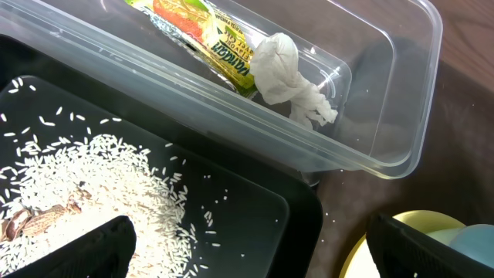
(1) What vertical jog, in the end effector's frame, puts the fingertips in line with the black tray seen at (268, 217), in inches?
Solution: Shift 3.2 inches down.
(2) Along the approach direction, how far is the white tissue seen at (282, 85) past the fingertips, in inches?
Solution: Looks like 4.8 inches.
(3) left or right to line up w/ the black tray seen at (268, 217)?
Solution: Right.
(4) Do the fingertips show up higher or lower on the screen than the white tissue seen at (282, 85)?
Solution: In the photo, the fingertips appear lower than the white tissue seen at (282, 85).
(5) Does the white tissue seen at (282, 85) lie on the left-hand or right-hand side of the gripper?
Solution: I'd say right.
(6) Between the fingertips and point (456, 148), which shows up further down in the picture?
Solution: The fingertips are further down in the picture.
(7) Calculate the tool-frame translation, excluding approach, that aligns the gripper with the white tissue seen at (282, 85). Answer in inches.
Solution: It's 1.0 inches right and 1.0 inches up.
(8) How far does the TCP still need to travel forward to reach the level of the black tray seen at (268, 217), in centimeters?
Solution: 9.3 centimeters forward.
